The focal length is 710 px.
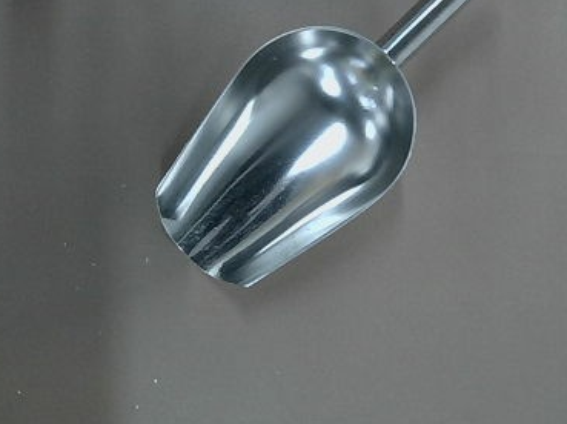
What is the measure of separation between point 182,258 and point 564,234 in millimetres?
216

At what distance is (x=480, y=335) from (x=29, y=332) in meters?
0.243

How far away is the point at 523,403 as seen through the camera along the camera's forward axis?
0.398 m

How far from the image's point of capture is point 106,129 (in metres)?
0.387

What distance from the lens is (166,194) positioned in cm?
38.0

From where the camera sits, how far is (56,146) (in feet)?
1.263

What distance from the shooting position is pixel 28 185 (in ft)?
1.257

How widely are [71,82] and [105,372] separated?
15.7 cm

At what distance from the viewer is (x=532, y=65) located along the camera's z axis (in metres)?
0.407

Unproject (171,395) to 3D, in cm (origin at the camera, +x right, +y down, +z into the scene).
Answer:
(-5.9, 9.7, 38.4)

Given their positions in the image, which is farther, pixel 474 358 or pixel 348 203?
pixel 474 358

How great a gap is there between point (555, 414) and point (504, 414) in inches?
1.15

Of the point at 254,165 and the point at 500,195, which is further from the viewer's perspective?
the point at 500,195

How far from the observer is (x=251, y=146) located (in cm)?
36.8

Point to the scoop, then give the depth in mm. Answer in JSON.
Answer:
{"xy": [292, 151], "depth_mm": 366}

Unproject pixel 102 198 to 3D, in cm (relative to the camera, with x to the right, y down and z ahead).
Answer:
(-9.8, -0.7, 38.6)

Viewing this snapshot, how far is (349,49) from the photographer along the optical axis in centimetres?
36.3
